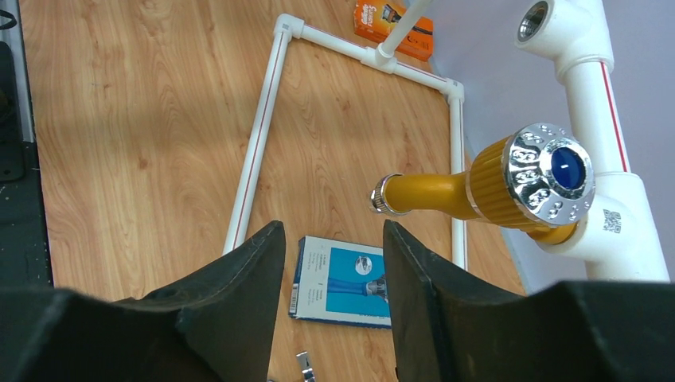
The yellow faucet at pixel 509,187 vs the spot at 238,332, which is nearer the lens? spot at 238,332
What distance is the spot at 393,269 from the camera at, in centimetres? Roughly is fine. 11
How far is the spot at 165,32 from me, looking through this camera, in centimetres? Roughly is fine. 55
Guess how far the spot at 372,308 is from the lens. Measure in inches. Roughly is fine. 20
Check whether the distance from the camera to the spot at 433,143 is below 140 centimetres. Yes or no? yes
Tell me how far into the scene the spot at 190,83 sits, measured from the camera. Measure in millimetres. 541
